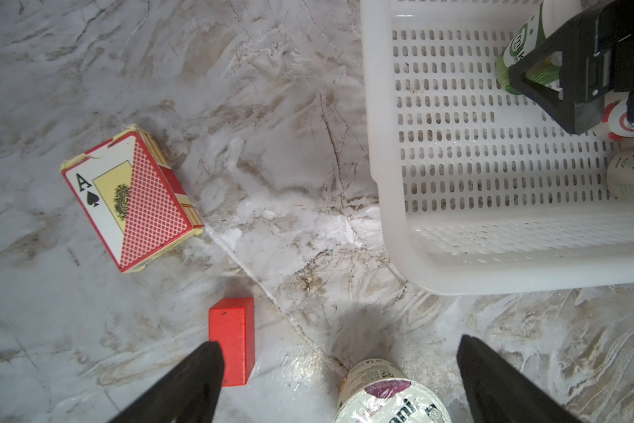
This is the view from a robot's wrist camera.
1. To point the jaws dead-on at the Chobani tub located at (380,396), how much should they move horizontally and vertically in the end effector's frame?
Right by 27 millimeters; down by 99 millimeters
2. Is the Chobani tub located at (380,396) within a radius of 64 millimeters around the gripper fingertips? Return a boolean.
False
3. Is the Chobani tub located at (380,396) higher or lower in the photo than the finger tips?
Lower
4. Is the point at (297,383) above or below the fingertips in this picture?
Below
